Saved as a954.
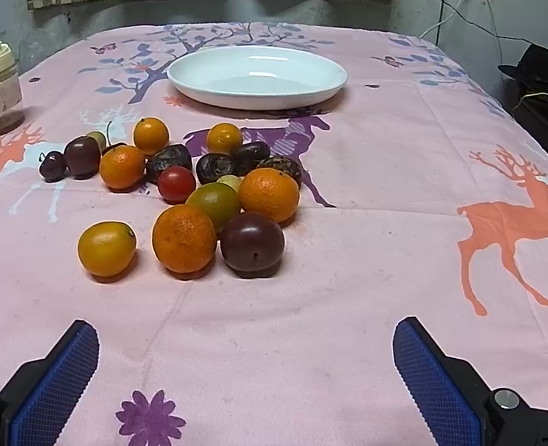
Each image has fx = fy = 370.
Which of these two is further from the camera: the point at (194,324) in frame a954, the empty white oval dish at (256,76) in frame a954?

The empty white oval dish at (256,76) in frame a954

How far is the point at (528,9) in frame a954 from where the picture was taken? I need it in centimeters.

102.5 cm

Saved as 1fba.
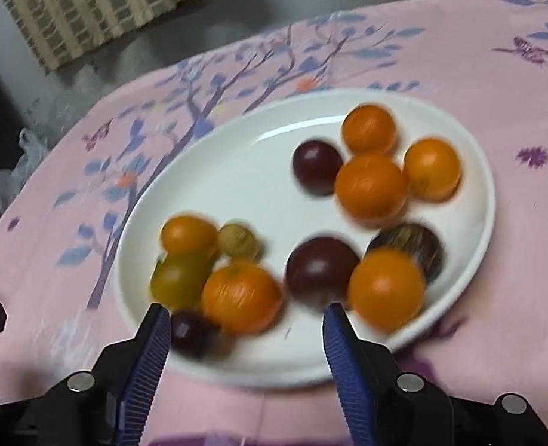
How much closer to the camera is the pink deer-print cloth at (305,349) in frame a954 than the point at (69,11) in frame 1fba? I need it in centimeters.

71.1 cm

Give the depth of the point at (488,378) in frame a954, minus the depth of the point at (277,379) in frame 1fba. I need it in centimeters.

3.3 cm

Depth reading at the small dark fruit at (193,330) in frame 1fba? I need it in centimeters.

16.6 cm

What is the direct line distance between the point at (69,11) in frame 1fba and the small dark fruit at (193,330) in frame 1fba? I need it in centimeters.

120.1 cm

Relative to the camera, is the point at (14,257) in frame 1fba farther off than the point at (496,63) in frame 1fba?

Yes

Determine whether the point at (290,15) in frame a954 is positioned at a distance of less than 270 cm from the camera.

Yes

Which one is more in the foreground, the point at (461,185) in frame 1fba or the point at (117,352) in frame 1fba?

The point at (117,352) in frame 1fba

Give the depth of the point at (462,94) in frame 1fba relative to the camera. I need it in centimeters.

29.3 cm

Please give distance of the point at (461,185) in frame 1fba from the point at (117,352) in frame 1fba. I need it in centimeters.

20.5 cm

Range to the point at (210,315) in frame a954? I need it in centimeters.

20.6 cm

